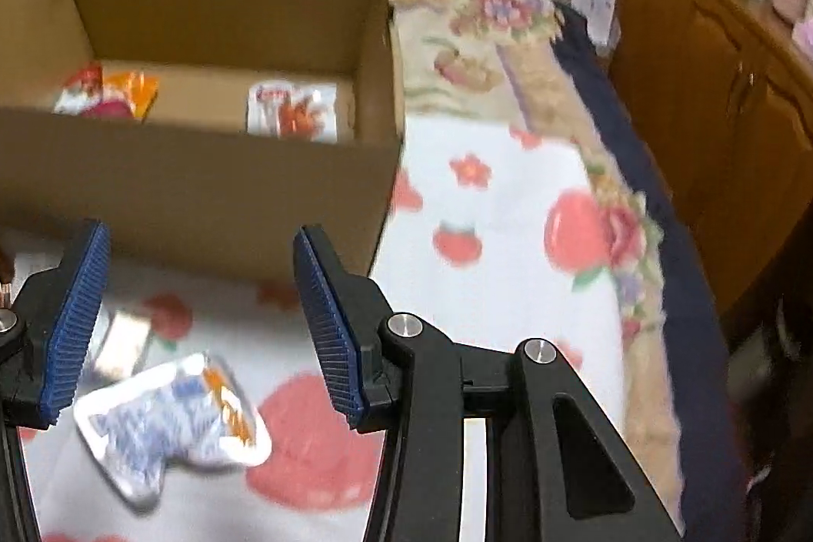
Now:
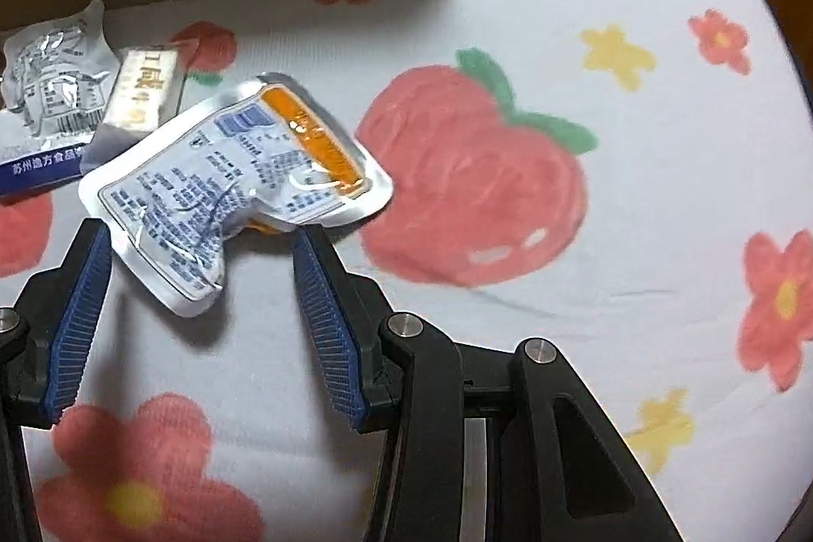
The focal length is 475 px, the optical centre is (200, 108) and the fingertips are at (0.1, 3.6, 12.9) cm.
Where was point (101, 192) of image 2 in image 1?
[90, 417]
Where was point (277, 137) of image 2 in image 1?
[207, 404]
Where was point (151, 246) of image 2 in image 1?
[118, 458]
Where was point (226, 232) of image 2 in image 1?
[166, 461]
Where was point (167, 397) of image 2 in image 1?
[114, 537]
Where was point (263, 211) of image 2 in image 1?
[190, 454]
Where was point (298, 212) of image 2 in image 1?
[210, 454]
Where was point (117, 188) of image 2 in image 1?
[101, 416]
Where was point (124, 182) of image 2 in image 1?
[105, 414]
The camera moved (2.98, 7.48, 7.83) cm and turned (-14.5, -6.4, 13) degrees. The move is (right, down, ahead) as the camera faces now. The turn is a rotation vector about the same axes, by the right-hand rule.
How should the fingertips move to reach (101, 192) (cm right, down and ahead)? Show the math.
Match in image 1: (90, 417)
Lens distortion: significant, but it mostly cancels in the depth
Without the rotation = (90, 417) rotated by (14.5, 6.4, -13) degrees = (204, 274)
Parallax in x = 204 − 101 = 103 px
Pixels from centre = 204 − 200 = 4 px
Depth = (focal length × move right − pixels from centre × move ahead) / parallax = (475 × 2.98 − 4 × 7.83) / 103 = (1415.5 − 31.32) / 103 = 1384.18 / 103 = 13.4 cm
Right of the camera = (x − centre x) × depth / focal length = (101 − 200) × 13.4 / 475 = -2.8 cm
Down from the camera = (y − centre y) × depth / focal length = (192 − 108) × 13.4 / 475 = 2.4 cm
Offset = (right, down, depth) − fingertips = (-2.8, 2.4, 13.4) − (0.1, 3.6, 12.9) = (-2.9, -1.2, 0.5) cm
If I closed now, would that point be between the fingertips? maybe
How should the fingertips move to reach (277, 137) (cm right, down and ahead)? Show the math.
Match in image 1: (207, 404)
Lens distortion: too large to triangulate
Depth by eye ≈ 14.2 cm
Right of the camera = (x − centre x) × depth / focal length = (277 − 200) × 14.2 / 475 = 2.3 cm
Down from the camera = (y − centre y) × depth / focal length = (137 − 108) × 14.2 / 475 = 0.9 cm
Offset = (right, down, depth) − fingertips = (2.3, 0.9, 14.2) − (0.1, 3.6, 12.9) = (2.2, -2.7, 1.3) cm
If I closed now, would that point be between the fingertips? no
